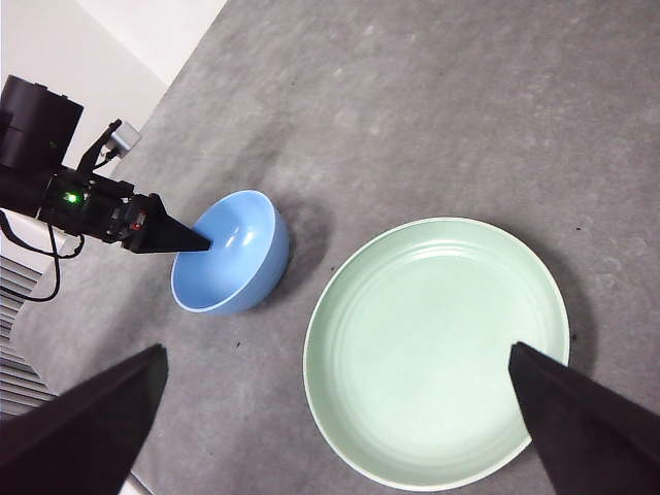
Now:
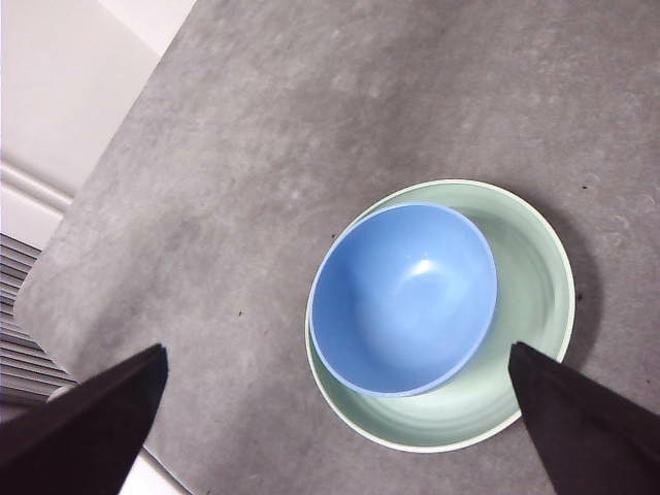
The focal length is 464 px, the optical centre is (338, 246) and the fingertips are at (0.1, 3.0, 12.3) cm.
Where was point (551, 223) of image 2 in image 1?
[546, 263]
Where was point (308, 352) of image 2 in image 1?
[306, 384]
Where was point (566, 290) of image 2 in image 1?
[561, 330]
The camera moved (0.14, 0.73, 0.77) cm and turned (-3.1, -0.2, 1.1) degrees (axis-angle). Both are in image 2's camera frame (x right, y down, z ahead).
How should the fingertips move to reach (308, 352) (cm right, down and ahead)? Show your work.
Match in image 1: (306, 384)
Lens distortion: small
Corrected for the turn = (306, 384) rotated by (3.1, 0.2, -1.1) degrees = (310, 358)
Shift in y = 358 − 352 = 6 px, too small to triangulate
Depth by eye ≈ 36.6 cm
Right of the camera = (x − centre x) × depth ÷ focal length = (308 − 338) × 36.6 ÷ 464 = -2.4 cm
Down from the camera = (y − centre y) × depth ÷ focal length = (352 − 246) × 36.6 ÷ 464 = 8.4 cm
Offset = (right, down, depth) − fingertips = (-2.4, 8.4, 36.6) − (0.1, 3.0, 12.3) = (-2.5, 5.4, 24.3) cm
Would closing now pinch that exact spot? no
